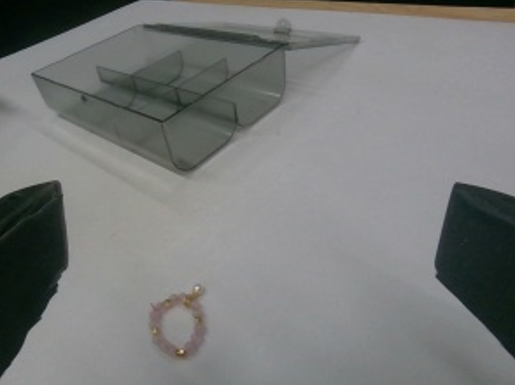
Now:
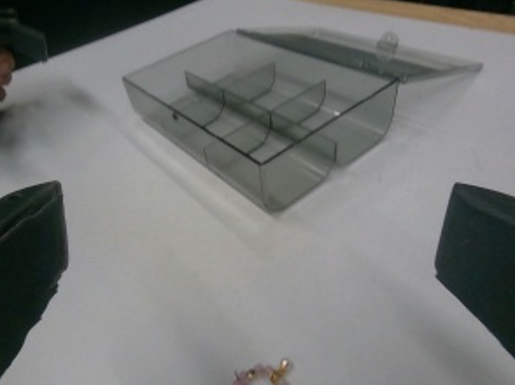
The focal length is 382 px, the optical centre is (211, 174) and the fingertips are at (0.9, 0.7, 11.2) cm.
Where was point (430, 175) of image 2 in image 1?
[320, 125]
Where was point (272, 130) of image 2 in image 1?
[181, 106]
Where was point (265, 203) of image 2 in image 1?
[175, 164]
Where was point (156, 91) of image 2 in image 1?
[66, 82]
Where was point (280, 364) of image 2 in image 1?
[192, 290]
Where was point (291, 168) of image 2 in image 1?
[199, 133]
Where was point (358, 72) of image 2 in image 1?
[250, 45]
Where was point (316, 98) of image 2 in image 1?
[219, 75]
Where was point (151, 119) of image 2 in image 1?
[66, 113]
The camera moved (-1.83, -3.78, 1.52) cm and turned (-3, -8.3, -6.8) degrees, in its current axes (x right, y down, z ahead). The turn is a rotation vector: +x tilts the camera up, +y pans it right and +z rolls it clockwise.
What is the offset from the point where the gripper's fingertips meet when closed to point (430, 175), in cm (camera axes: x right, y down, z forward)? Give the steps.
In image 1: (320, 125)
Lens distortion: small
With the camera's turn undone = (320, 125) rotated by (3, 8.3, 6.8) degrees = (391, 119)
Shift in y = 119 - 175 = -56 px
Pixels from centre = 119 - 174 = -55 px
Depth = (focal length · move down - pixels from centre · move ahead) / shift = (382 · (-3.78) - (-55) · 1.52) / (-56) = (-1443.96 - (-83.6)) / (-56) = -1360.36 / (-56) = 24.3 cm
Right of the camera = (x - centre x) · depth / focal length = (430 - 211) · 24.3 / 382 = 13.9 cm
Down from the camera = (y - centre y) · depth / focal length = (175 - 174) · 24.3 / 382 = 0.1 cm
From the fingertips = (right, down, depth) - fingertips = (13.9, 0.1, 24.3) - (0.9, 0.7, 11.2) = (13.0, -0.6, 13.1) cm
Is that point where the fingertips would close? no
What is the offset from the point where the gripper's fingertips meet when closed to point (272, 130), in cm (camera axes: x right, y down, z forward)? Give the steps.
In image 1: (181, 106)
Lens distortion: small
With the camera's turn undone = (181, 106) rotated by (3, 8.3, 6.8) degrees = (246, 85)
Shift in y = 85 - 130 = -45 px
Pixels from centre = 85 - 174 = -89 px
Depth = (focal length · move down - pixels from centre · move ahead) / shift = (382 · (-3.78) - (-89) · 1.52) / (-45) = (-1443.96 - (-135.28)) / (-45) = -1308.68 / (-45) = 29.1 cm
Right of the camera = (x - centre x) · depth / focal length = (272 - 211) · 29.1 / 382 = 4.6 cm
Down from the camera = (y - centre y) · depth / focal length = (130 - 174) · 29.1 / 382 = -3.4 cm
From the fingertips = (right, down, depth) - fingertips = (4.6, -3.4, 29.1) - (0.9, 0.7, 11.2) = (3.7, -4.1, 17.9) cm
Is that point where the fingertips would close? no
